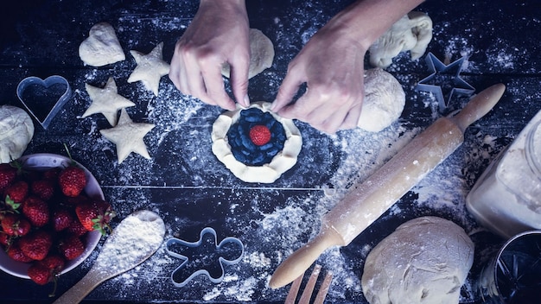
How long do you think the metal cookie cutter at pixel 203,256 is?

93 millimeters.

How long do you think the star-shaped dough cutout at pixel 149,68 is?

63 millimeters.

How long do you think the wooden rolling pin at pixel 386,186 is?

377 millimeters.

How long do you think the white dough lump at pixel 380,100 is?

79 millimeters.

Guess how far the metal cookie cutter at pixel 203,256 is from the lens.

825 millimeters.

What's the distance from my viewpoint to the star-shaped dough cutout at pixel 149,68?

861 millimeters.

